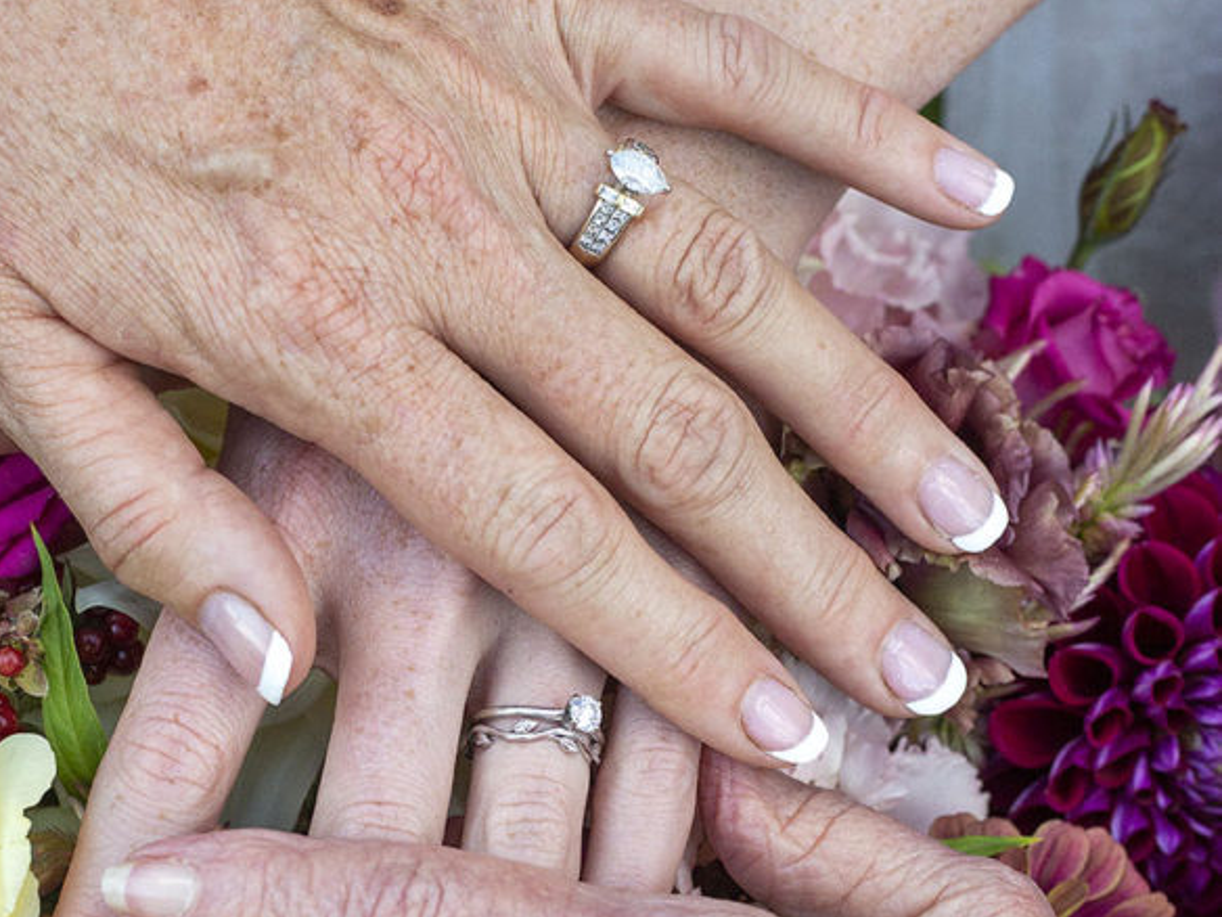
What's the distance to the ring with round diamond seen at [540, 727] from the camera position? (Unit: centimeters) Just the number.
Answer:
40.6
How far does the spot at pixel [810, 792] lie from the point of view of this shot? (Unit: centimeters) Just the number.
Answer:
41.4
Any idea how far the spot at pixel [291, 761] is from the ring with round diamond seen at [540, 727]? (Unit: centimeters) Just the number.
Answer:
4.4
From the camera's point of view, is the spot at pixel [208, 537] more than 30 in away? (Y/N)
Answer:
N
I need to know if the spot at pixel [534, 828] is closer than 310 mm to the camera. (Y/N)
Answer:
N
